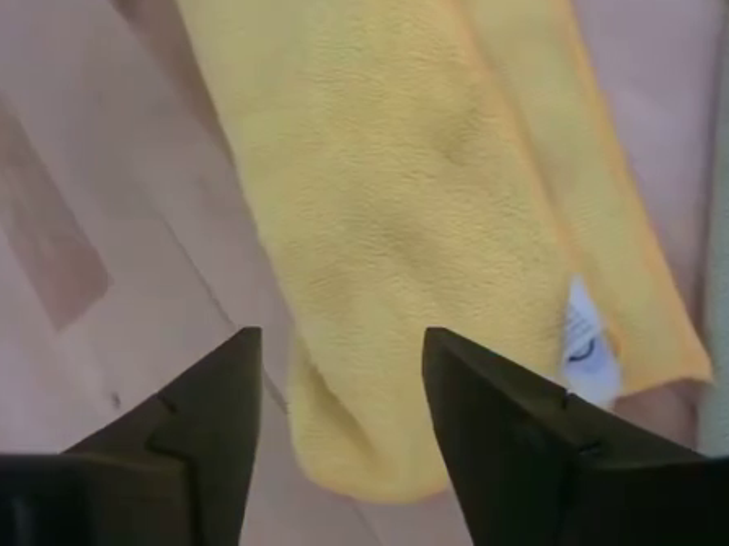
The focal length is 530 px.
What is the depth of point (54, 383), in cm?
28.1
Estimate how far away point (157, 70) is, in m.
0.27
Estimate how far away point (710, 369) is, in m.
0.17
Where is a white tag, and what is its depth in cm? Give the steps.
Position in the image: (589, 359)
Endpoints: (562, 354), (603, 337)
Span in the image = √((603 - 562)² + (354 - 337)²) = 44 px
Physical span ≈ 1.4 cm
Distance = focal length × physical span / span in the image = 530 × 1.4 / 44 = 16.9 cm
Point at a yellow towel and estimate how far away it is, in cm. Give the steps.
Position in the image: (415, 238)
Endpoints: (261, 237), (537, 163)
Span in the image = √((537 - 261)² + (237 - 163)²) = 286 px
Physical span ≈ 10.4 cm
Distance = focal length × physical span / span in the image = 530 × 10.4 / 286 = 19.3 cm
